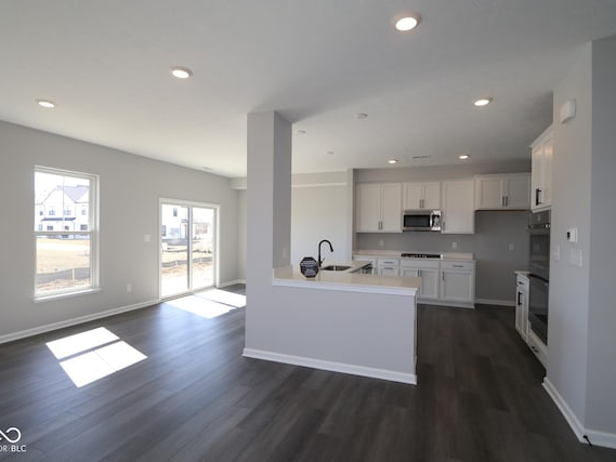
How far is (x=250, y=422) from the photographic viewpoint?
2.32m

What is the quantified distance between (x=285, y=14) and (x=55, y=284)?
4784 millimetres

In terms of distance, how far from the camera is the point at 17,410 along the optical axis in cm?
250

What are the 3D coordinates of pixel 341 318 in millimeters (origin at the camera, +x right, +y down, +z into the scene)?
(342, 882, 3170)

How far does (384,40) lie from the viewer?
208cm

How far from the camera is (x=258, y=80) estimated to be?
2678 millimetres

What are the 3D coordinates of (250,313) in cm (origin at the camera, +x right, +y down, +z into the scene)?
(-63, 92, 353)

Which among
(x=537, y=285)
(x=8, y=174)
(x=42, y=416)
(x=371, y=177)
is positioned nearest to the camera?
(x=42, y=416)

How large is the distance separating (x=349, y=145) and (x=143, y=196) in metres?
3.71

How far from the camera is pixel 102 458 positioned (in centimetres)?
198

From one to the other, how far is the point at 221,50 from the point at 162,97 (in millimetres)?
1132

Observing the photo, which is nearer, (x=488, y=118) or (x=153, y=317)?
(x=488, y=118)

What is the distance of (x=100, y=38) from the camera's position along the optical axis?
6.92ft

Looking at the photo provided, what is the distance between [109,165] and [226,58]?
3766 millimetres

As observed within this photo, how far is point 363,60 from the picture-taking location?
233 cm

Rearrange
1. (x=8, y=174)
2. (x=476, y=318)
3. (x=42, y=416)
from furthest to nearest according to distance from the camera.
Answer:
(x=476, y=318) → (x=8, y=174) → (x=42, y=416)

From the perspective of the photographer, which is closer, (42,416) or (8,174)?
(42,416)

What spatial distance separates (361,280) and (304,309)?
665 mm

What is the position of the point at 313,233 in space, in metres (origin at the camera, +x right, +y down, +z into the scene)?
(0.13, 0.05, 7.06)

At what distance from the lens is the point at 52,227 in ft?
14.7

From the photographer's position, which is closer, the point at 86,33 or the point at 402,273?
the point at 86,33

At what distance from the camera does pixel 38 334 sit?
420 centimetres

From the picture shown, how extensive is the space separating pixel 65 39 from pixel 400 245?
579cm
